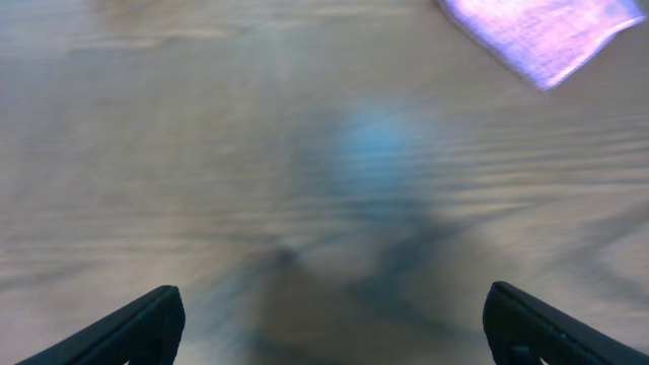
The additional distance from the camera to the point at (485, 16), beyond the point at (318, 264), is 7.1 cm.
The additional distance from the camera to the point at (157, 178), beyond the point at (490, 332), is 12.2 cm.
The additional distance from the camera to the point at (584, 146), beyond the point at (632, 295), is 4.1 cm.
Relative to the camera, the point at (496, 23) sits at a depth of 25.0 cm.
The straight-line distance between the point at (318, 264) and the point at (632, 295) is 16.1 cm.
